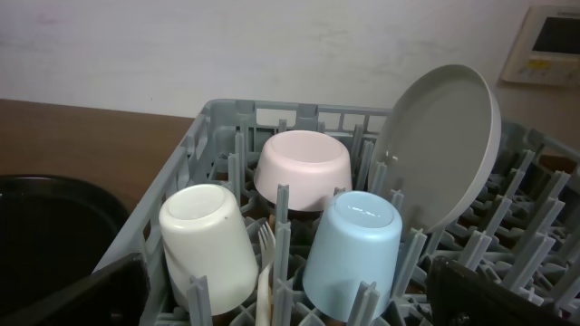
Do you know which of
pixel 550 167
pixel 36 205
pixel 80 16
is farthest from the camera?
pixel 80 16

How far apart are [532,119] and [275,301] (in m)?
0.66

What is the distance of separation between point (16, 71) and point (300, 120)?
627mm

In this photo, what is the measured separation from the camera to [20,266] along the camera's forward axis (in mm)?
279

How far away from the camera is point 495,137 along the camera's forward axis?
233mm

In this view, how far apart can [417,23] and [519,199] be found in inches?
13.03

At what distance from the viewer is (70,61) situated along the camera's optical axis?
596mm

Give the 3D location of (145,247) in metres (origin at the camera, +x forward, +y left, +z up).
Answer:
(0.217, 0.105, -0.064)

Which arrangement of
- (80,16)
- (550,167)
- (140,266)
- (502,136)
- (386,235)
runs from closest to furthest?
(140,266)
(386,235)
(550,167)
(502,136)
(80,16)

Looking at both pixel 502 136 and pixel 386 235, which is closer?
pixel 386 235

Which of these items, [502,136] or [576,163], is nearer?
[576,163]

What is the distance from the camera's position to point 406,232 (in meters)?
0.31

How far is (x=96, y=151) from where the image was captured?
48.7cm

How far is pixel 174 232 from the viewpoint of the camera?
20.0 centimetres

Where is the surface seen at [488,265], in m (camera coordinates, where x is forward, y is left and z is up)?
(0.301, -0.207, -0.107)

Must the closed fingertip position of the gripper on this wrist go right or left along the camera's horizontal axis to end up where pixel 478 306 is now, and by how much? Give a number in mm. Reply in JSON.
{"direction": "right", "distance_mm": 47}

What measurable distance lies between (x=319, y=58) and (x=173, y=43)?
0.28m

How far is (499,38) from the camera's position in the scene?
0.52 m

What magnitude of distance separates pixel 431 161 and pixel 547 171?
0.22 meters

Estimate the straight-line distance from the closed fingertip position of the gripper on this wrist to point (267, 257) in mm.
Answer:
195

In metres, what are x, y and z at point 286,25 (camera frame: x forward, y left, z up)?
(0.533, 0.001, 0.248)

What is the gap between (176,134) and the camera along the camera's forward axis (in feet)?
1.85

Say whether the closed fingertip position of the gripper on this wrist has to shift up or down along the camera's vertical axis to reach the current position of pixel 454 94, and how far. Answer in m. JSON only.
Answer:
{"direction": "up", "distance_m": 0.104}

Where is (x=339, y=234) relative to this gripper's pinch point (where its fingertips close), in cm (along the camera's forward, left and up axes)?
(11.2, -3.7, -1.6)

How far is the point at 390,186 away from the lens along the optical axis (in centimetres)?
36.5

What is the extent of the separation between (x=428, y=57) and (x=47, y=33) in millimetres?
736

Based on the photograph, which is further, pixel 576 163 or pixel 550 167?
pixel 550 167
